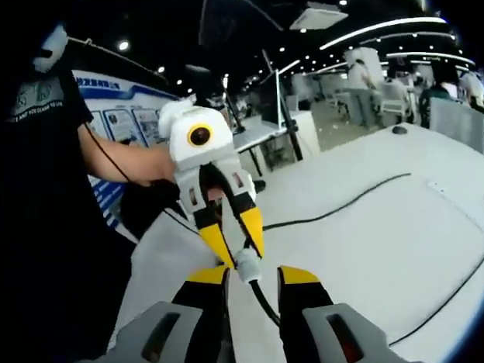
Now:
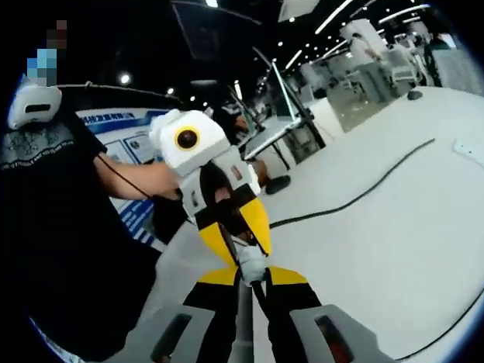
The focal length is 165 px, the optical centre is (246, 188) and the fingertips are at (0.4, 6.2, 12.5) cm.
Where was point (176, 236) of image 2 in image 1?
[152, 227]
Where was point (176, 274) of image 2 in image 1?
[153, 268]
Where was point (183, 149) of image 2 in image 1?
[193, 145]
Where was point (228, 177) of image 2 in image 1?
[229, 182]
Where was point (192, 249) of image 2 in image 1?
[169, 243]
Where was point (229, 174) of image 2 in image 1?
[230, 180]
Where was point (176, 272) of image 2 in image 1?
[152, 266]
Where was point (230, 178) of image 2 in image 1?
[231, 183]
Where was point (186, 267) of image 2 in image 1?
[163, 261]
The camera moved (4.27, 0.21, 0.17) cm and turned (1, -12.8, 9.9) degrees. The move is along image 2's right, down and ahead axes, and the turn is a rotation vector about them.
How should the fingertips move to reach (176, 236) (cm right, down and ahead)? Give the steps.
Match in image 1: (152, 227)
Lens distortion: too large to triangulate
Depth ≈ 33.3 cm
Right of the camera ≈ -15.8 cm
Down from the camera ≈ 10.7 cm
From the fingertips = (right, down, depth) - fingertips = (-15.8, 10.7, 33.3) - (0.4, 6.2, 12.5) = (-16.2, 4.5, 20.8) cm
Would closing now pinch that exact spot? no
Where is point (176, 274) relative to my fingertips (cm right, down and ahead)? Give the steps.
Match in image 1: (153, 268)
Lens distortion: too large to triangulate
Depth ≈ 27.2 cm
Right of the camera ≈ -14.0 cm
Down from the camera ≈ 17.0 cm
From the fingertips = (right, down, depth) - fingertips = (-14.0, 17.0, 27.2) - (0.4, 6.2, 12.5) = (-14.4, 10.8, 14.7) cm
Would closing now pinch that exact spot? no
